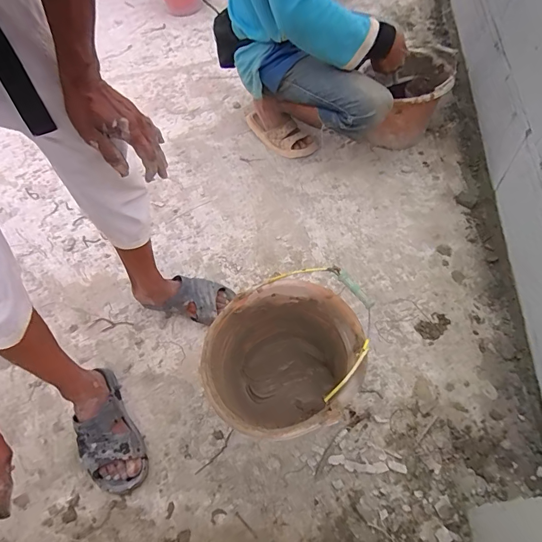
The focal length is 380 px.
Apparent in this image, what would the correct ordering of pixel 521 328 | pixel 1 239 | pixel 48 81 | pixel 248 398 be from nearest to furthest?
pixel 48 81
pixel 1 239
pixel 248 398
pixel 521 328

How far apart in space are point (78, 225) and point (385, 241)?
35.76 inches

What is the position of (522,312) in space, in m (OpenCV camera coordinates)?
(0.563, 0.094, 0.847)

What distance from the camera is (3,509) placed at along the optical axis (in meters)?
0.38

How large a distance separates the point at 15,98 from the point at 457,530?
0.94 m

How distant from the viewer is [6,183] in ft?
4.33

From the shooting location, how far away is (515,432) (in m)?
0.74

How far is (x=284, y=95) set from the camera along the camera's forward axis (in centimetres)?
106.1

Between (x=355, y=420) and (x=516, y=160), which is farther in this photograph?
(x=516, y=160)

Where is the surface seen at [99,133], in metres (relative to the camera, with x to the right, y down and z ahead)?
(-0.224, -0.179, 0.494)

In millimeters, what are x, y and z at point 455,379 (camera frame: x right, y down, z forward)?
(393, 231, 804)

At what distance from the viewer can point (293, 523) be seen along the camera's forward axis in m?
0.68

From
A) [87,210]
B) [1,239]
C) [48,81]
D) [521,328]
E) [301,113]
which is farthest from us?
[301,113]

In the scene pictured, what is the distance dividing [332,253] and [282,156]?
1.392 feet

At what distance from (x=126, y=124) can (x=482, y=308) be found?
33.42 inches

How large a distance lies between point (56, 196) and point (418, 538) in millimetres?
1331

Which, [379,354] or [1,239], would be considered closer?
[1,239]

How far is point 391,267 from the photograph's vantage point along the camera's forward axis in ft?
3.22

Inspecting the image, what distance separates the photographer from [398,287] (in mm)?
946

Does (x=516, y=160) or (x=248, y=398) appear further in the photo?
(x=516, y=160)

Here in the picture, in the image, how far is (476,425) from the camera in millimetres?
744

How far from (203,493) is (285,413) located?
21.3 centimetres

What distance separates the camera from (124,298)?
0.98m
